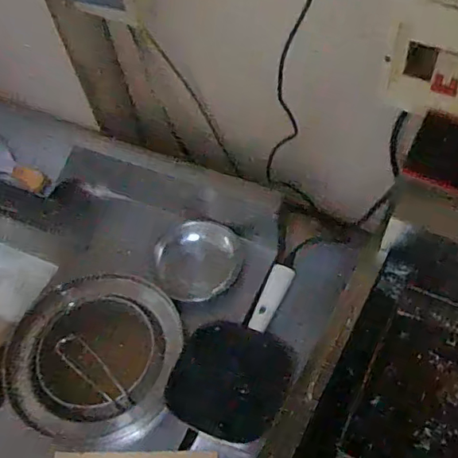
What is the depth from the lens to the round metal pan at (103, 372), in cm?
86.8
